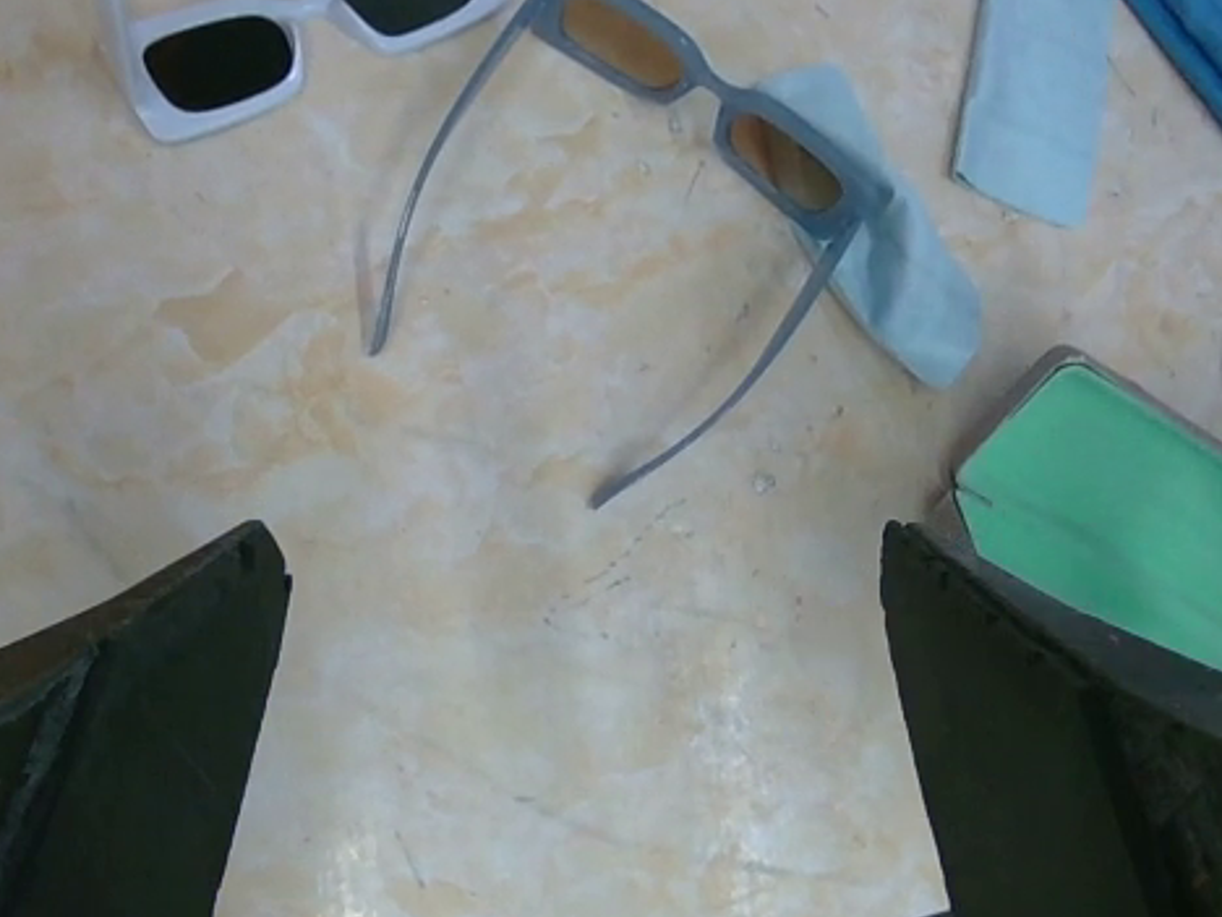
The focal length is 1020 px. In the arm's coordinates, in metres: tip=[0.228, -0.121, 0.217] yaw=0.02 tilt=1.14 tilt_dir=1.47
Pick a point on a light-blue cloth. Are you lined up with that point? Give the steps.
Light-blue cloth: at (1024, 155)
Going straight down, the gripper lands at: (431, 626)
Error right in the image ≈ 0.248 m
Error up in the image ≈ 0.206 m
Image right, in the arm's axes = (cos(yaw), sin(yaw)) = (cos(0.02), sin(0.02)) = (1.000, 0.020)
Image up, in the arm's axes = (-sin(yaw), cos(yaw)) = (-0.020, 1.000)
Move = error right × image right + error up × image up = 0.248 × (1.000, 0.020) + 0.206 × (-0.020, 1.000) = (0.244, 0.211) m
Goal = tip + move = (0.228, -0.121) + (0.244, 0.211) = (0.472, 0.090) m
Length of the move = √(0.244² + 0.211²) = 0.323 m
Lined up (within 0.02 m)? 0.323 ≥ 0.02, so no
